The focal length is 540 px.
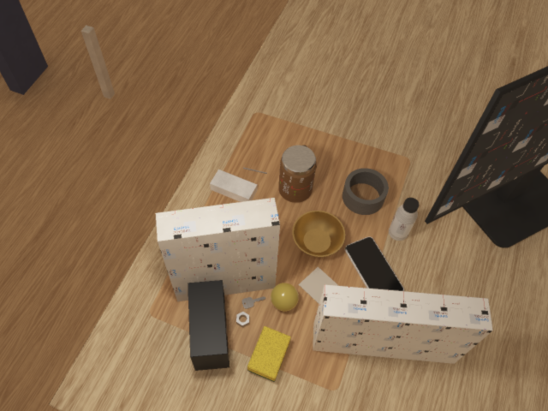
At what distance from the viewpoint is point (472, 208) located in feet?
4.093

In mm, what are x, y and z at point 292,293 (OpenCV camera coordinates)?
(36, 175, 1080)

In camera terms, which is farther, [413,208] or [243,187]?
[243,187]

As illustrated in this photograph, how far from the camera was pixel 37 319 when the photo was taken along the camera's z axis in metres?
1.888

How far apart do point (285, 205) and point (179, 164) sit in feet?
3.644

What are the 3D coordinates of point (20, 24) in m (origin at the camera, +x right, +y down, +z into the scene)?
(-1.093, -0.783, 2.269)

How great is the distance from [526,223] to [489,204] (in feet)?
0.279

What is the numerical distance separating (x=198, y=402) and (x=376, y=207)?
0.564m

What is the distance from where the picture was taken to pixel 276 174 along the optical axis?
129.3 centimetres

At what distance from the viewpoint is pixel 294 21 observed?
5.170 feet

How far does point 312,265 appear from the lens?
1.171 m

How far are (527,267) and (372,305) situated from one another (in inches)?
18.31

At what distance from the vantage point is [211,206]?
0.921m

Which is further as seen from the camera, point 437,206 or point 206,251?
point 437,206

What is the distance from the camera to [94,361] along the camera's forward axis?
3.434 feet

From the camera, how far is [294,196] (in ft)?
4.013
